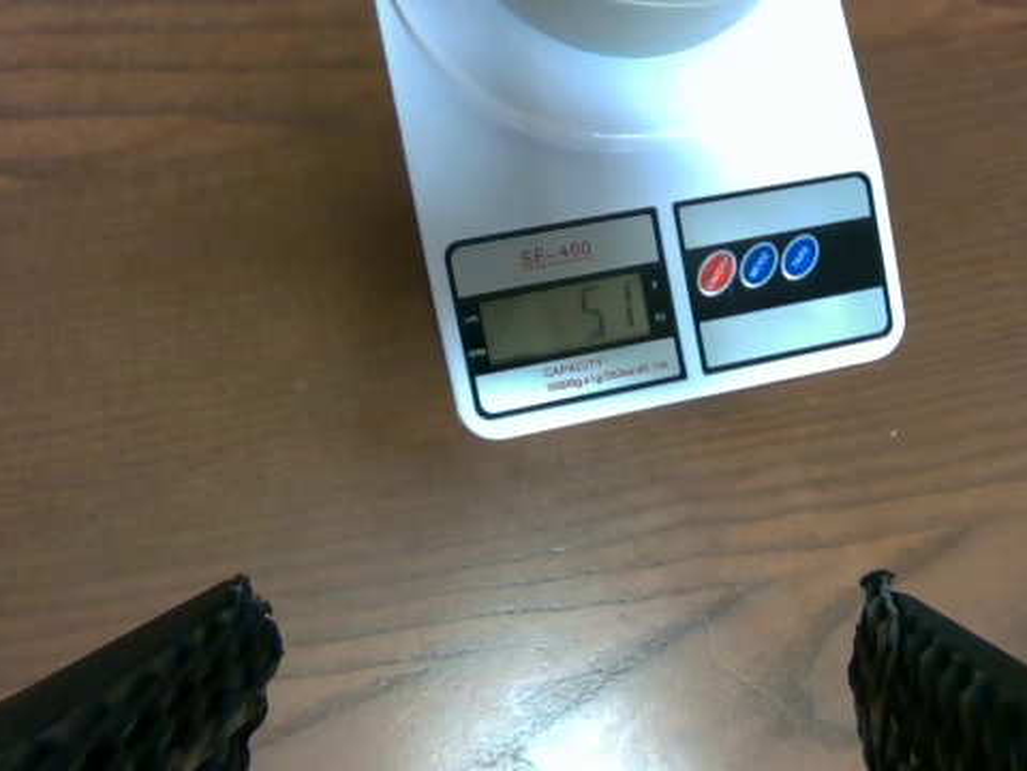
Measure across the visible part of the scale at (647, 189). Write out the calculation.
Physical size ~ 15.0 cm
Opposite edges: (421, 223), (872, 135)
Size in the image = sqrt((872 - 421)**2 + (223 - 135)**2) = 460 px
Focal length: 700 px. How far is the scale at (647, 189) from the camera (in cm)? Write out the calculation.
Depth = focal length * physical size / size in the image = 700 * 15.0 / 460 = 22.8 cm
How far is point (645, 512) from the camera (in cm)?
23.2
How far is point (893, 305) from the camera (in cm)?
23.1
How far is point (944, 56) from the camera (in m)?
0.258
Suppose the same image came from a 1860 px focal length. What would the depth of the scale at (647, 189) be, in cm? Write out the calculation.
Depth = focal length * physical size / size in the image = 1860 * 15.0 / 460 = 60.7 cm
